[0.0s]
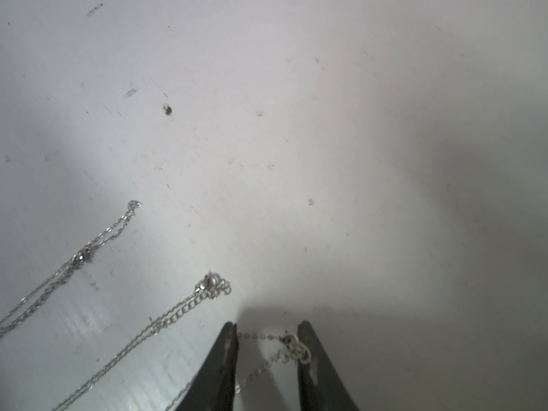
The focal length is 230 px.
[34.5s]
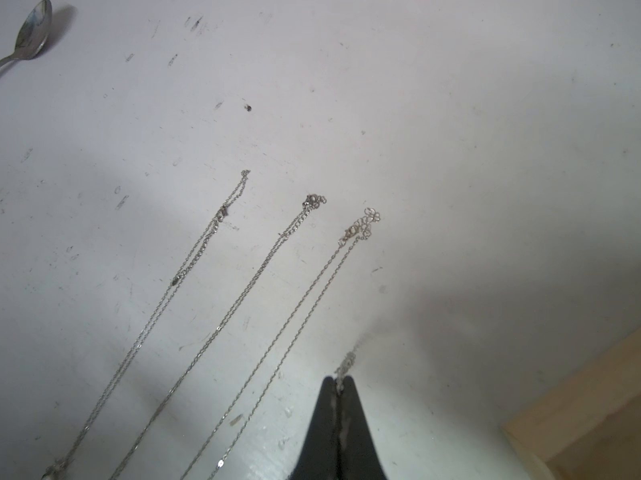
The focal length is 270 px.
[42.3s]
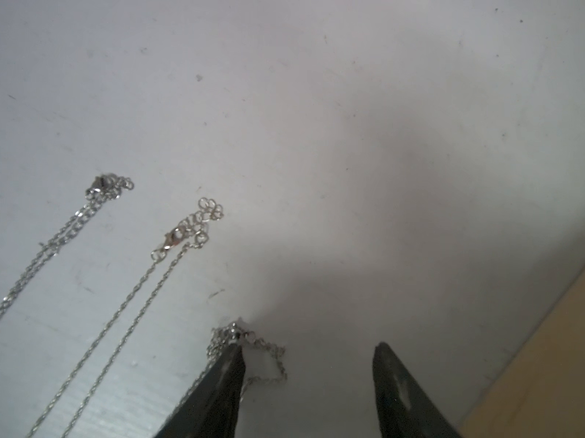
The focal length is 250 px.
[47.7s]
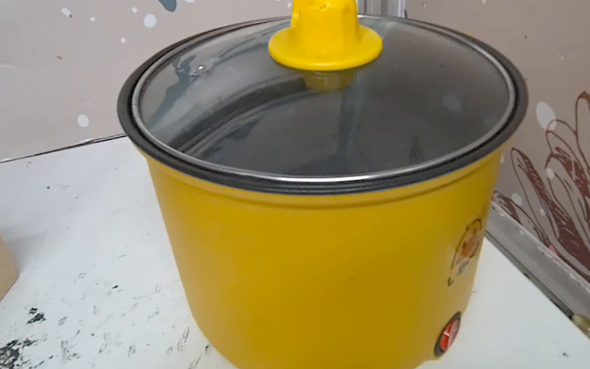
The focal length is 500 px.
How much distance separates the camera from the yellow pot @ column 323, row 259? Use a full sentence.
The distance between the lens and the yellow pot @ column 323, row 259 is 0.175 m.
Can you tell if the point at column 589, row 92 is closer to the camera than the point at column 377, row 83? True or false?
False.
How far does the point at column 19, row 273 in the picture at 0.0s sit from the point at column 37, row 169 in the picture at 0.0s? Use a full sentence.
The 3D distance between the point at column 37, row 169 in the picture at 0.0s and the point at column 19, row 273 in the picture at 0.0s comes to 0.049 m.
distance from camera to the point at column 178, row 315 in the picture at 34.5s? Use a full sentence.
From the lens, the point at column 178, row 315 in the picture at 34.5s is about 0.175 m away.
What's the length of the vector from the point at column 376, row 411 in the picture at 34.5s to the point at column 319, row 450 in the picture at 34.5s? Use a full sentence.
The direct distance between the point at column 376, row 411 in the picture at 34.5s and the point at column 319, row 450 in the picture at 34.5s works out to 0.094 m.
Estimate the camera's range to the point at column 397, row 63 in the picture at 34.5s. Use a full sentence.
The range from the camera to the point at column 397, row 63 in the picture at 34.5s is 0.196 m.
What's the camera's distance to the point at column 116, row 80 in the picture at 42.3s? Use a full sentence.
The point at column 116, row 80 in the picture at 42.3s has a depth from the camera of 0.111 m.
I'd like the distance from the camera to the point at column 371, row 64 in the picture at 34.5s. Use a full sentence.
The camera sees the point at column 371, row 64 in the picture at 34.5s at a depth of 0.199 m.
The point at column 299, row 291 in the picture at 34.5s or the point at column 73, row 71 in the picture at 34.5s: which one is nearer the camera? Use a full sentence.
In the depth comparison of the point at column 299, row 291 in the picture at 34.5s and the point at column 73, row 71 in the picture at 34.5s, the closer one is the point at column 299, row 291 in the picture at 34.5s.
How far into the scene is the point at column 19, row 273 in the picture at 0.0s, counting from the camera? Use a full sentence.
The depth of the point at column 19, row 273 in the picture at 0.0s is 0.104 m.
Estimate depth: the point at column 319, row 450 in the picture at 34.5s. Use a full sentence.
The point at column 319, row 450 in the picture at 34.5s lies at roughly 0.065 m from the camera.
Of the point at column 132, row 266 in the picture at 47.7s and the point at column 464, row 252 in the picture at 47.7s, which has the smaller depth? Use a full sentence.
Between the point at column 132, row 266 in the picture at 47.7s and the point at column 464, row 252 in the picture at 47.7s, the one closer to the camera is the point at column 464, row 252 in the picture at 47.7s.
